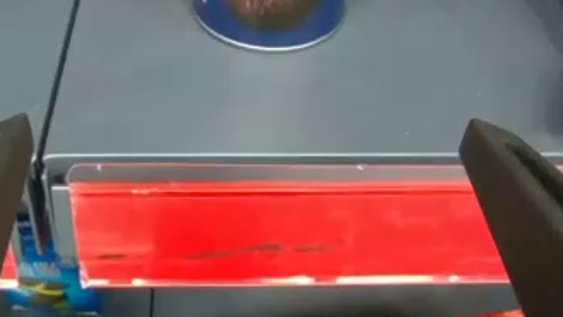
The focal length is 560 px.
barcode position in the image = Not found
